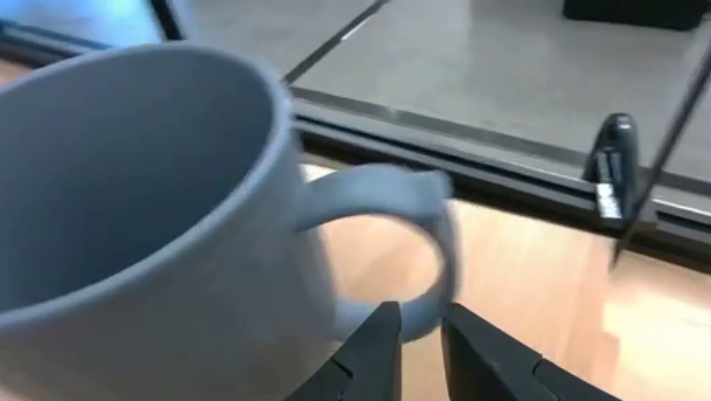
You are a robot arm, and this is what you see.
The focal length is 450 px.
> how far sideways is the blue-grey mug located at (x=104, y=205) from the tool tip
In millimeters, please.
97 to the left
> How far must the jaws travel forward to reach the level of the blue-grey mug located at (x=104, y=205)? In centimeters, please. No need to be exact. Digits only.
3
